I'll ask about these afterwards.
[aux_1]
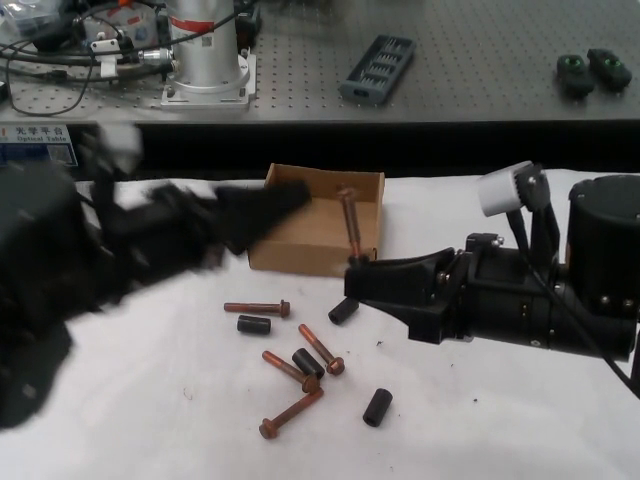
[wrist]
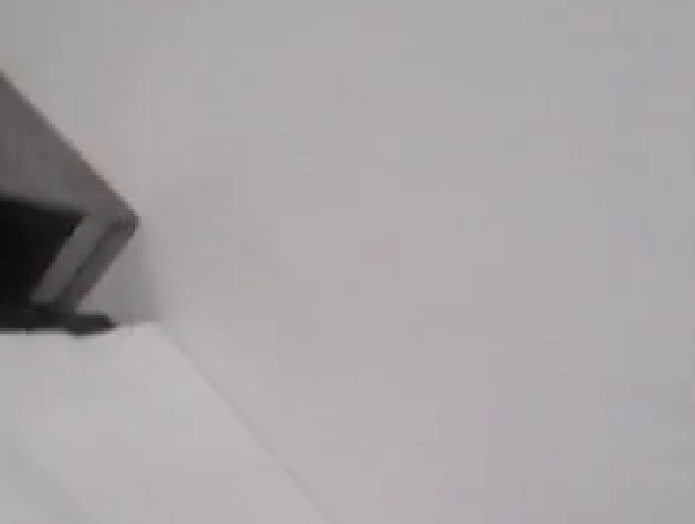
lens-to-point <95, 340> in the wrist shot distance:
32.1 inches
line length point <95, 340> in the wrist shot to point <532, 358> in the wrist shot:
10.9 inches
